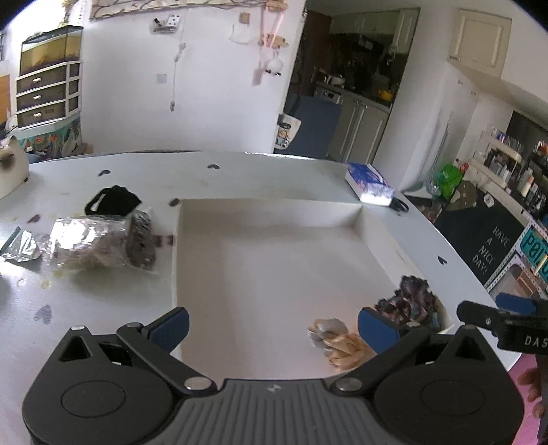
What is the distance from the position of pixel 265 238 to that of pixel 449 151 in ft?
6.822

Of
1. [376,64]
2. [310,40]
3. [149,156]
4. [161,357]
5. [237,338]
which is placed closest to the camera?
[161,357]

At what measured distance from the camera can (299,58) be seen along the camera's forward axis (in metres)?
2.732

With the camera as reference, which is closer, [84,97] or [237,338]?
[237,338]

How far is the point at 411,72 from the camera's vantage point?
57.04 inches

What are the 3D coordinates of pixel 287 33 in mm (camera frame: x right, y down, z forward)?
(76, -1130, 972)

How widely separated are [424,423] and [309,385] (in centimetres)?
3.2

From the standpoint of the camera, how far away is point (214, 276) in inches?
12.40

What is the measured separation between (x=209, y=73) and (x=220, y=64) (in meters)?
0.075

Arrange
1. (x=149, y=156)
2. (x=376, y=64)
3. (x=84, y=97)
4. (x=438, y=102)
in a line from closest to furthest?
(x=149, y=156) < (x=84, y=97) < (x=438, y=102) < (x=376, y=64)

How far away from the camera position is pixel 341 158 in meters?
2.597

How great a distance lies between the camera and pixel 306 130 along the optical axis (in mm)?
1477

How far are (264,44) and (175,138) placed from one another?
0.710 m

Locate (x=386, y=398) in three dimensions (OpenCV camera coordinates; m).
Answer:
(0.028, 0.037, 0.051)

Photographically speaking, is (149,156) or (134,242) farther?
(149,156)

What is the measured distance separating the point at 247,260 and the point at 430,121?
1.884 m

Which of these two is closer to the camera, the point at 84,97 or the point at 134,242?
the point at 134,242

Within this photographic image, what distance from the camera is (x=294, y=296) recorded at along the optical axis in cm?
31.9

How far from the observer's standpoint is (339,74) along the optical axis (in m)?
2.812

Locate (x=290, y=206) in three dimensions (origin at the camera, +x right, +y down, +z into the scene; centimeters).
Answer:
(2.8, -7.0, 40.7)

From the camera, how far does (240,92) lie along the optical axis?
46.61 inches

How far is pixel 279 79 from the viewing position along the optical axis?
1.168 m

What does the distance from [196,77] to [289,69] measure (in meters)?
0.499
